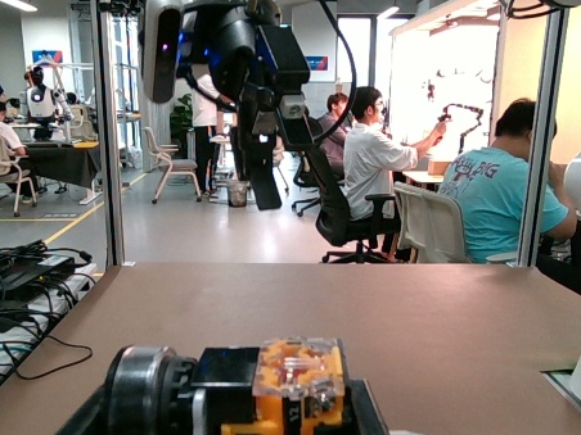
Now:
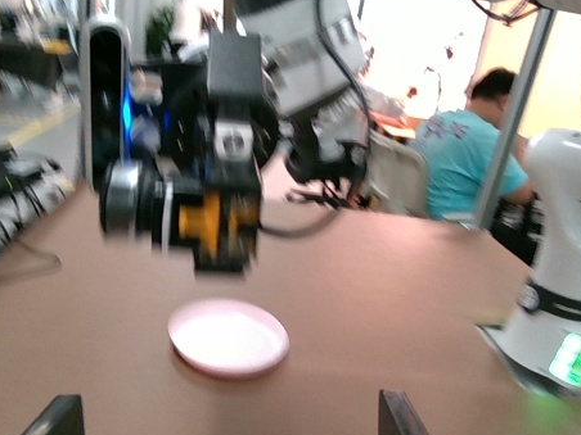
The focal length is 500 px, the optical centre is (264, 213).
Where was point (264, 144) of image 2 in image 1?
moved
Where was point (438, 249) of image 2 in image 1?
[486, 293]
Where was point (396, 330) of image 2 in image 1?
[451, 387]
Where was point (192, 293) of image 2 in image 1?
hidden
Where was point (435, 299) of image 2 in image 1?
[490, 348]
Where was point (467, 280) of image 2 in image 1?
[522, 323]
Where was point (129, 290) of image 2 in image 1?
hidden
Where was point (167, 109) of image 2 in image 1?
moved
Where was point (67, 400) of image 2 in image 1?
on the gripper
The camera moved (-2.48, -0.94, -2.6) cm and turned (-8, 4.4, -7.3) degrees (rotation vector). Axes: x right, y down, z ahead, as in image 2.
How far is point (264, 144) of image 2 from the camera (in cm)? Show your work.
Same point in image 1: it moved, so can't triangulate
Estimated depth ~ 36.4 cm
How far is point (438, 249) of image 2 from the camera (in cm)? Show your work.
Same point in image 1: (486, 293)
Lens distortion: small
Without the rotation = (486, 293) rotated by (8, -4.4, 7.3) degrees = (432, 245)
Shift in x = 432 - 438 = -6 px, too small to triangulate
Estimated depth ~ 133.1 cm
